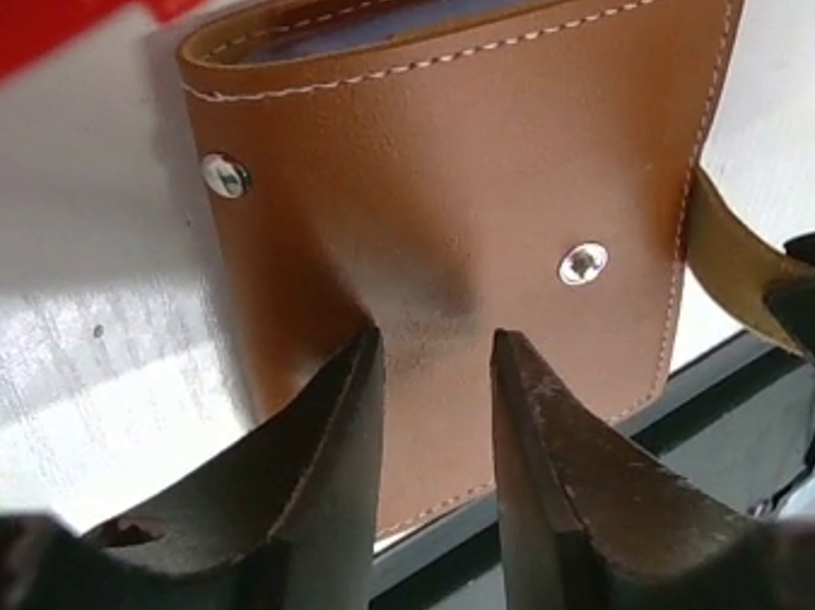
Going 2 centimetres along the direction the fingers point: short of the leather at (430, 165) still? Answer yes or no.
no
